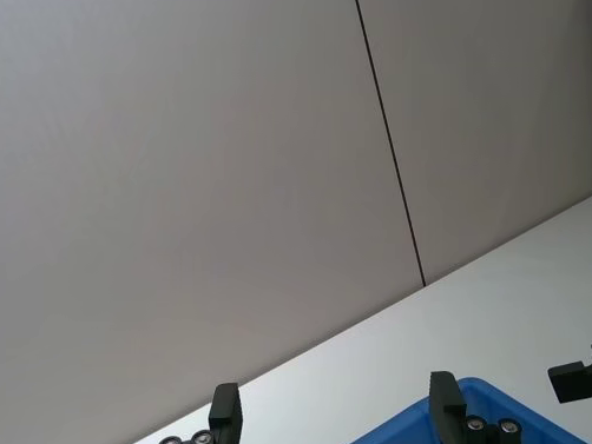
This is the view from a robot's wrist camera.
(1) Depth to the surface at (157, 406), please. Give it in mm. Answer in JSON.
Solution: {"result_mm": 502}
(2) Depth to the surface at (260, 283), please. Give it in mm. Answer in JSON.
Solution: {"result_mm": 540}
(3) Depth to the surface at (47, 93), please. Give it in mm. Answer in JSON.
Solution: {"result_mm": 430}
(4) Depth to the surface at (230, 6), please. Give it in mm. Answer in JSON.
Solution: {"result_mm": 491}
